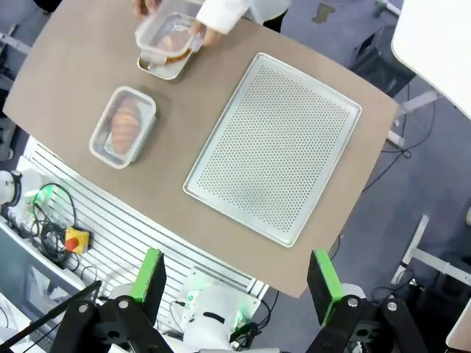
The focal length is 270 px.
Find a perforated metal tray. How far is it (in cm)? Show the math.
Location: (263, 167)
Endpoints: (235, 220), (312, 77)
Apparent size = √((312 − 235)² + (220 − 77)²) = 162 px
Actual size ≈ 41.2 cm
Depth = focal length × actual size ÷ apparent size = 270 × 41.2 ÷ 162 = 68.7 cm
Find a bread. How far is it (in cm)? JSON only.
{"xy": [126, 119], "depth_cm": 62.8}
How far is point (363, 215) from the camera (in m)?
1.484
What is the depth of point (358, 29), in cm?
149.4
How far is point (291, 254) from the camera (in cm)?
64.5
